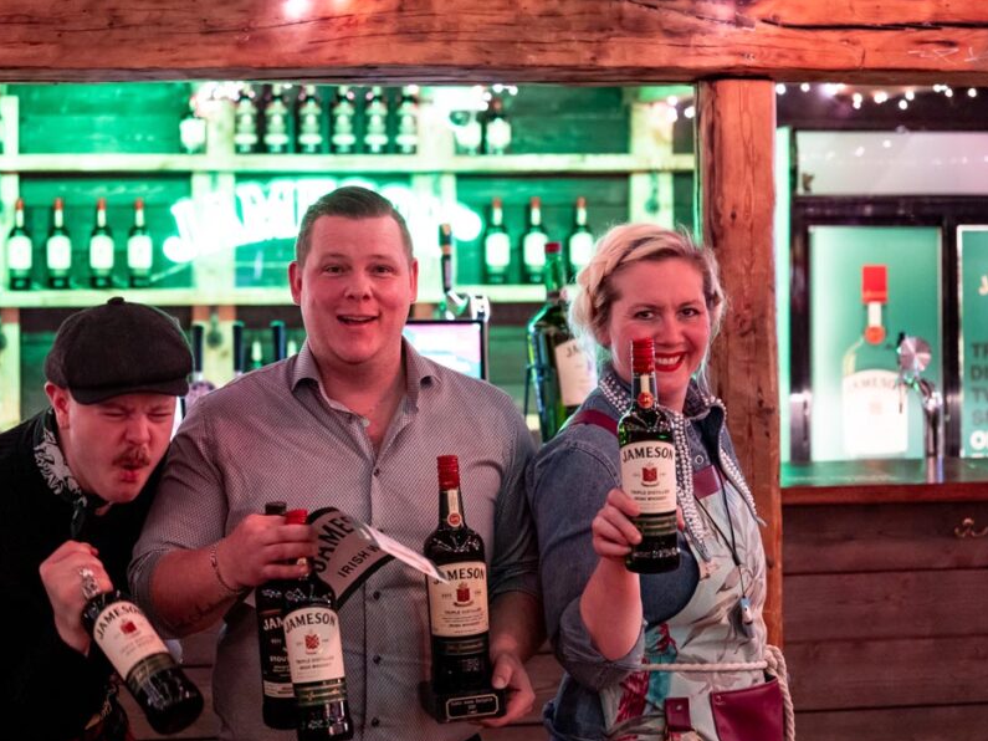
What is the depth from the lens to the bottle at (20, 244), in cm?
492.8
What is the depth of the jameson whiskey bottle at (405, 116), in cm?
508.4
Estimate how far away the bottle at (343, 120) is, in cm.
505.8
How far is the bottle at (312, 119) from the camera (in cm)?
504.5
